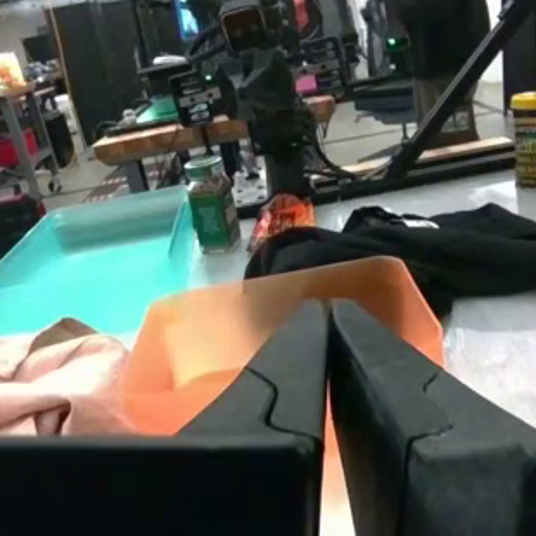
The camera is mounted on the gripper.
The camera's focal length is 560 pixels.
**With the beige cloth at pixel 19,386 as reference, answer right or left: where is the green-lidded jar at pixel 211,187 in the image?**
right

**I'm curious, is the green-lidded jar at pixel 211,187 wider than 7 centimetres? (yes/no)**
no

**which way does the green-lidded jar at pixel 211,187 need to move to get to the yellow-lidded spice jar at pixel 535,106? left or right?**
right

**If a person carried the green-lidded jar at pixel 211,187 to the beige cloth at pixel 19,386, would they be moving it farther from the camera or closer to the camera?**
closer

